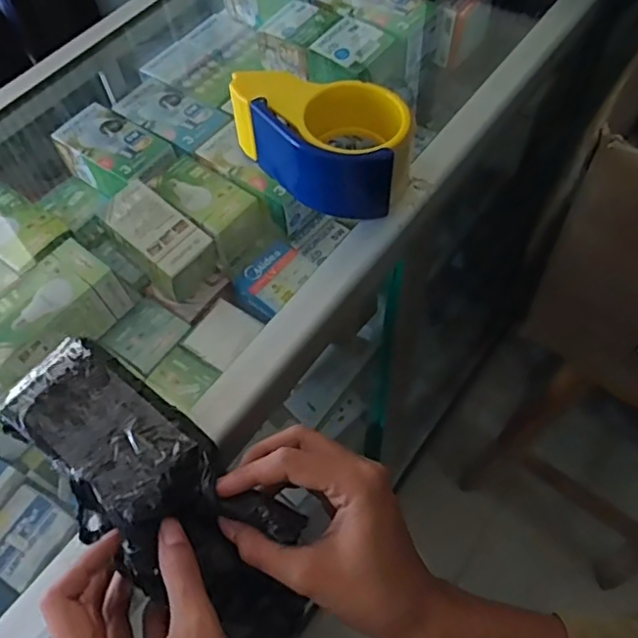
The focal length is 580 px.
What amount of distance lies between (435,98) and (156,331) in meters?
0.407

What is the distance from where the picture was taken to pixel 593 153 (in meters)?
0.540

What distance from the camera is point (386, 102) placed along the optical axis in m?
0.414

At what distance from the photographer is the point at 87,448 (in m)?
0.294

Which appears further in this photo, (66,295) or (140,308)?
(140,308)

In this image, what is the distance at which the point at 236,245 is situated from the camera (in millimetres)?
566

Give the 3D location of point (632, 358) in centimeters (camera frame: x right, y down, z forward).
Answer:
(37.9, 4.8, 69.9)

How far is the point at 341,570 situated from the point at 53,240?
411 mm

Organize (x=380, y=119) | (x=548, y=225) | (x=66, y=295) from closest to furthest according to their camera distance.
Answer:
1. (x=380, y=119)
2. (x=66, y=295)
3. (x=548, y=225)

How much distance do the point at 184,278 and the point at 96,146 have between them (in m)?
0.186

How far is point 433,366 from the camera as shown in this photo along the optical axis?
3.689 ft

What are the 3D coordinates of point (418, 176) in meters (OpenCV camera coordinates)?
(0.077, -0.110, 0.447)

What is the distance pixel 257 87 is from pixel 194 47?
0.303 metres

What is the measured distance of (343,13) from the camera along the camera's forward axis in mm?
589

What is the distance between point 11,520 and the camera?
462mm

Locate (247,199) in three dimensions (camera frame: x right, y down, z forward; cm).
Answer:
(-6.8, -11.3, 54.8)

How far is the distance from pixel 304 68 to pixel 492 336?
120.4 cm

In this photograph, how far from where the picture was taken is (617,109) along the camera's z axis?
2.590 feet

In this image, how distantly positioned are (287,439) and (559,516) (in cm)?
127.4

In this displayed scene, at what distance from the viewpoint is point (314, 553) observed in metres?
0.275

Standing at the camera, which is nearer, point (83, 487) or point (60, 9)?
point (83, 487)

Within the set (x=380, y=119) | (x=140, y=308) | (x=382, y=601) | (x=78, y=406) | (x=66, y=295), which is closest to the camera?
(x=382, y=601)

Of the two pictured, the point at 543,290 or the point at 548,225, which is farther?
the point at 543,290
